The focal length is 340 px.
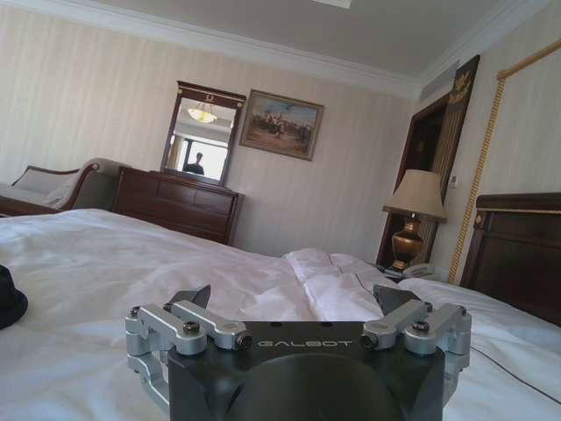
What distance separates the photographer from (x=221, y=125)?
360.0 centimetres

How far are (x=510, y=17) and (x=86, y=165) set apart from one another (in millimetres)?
3315

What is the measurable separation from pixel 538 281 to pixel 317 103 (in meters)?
2.722

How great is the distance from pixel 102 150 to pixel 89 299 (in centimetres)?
343.7

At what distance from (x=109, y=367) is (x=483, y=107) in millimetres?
2528

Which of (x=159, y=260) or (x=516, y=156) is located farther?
(x=516, y=156)

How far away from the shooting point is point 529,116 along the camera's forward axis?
68.90 inches

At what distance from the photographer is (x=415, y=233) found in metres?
2.351

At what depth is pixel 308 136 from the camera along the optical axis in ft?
11.887

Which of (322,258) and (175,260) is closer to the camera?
(175,260)

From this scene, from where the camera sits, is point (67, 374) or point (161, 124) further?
point (161, 124)

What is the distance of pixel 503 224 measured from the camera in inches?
66.50

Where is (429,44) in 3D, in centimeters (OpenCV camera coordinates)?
(130.6, -143.1, 289.2)

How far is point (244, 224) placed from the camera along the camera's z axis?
3.667 meters

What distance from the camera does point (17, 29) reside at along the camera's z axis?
3.630 meters

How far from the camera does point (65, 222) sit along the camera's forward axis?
1293 millimetres

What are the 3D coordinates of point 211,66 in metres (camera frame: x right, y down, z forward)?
(-0.674, -1.550, 3.622)
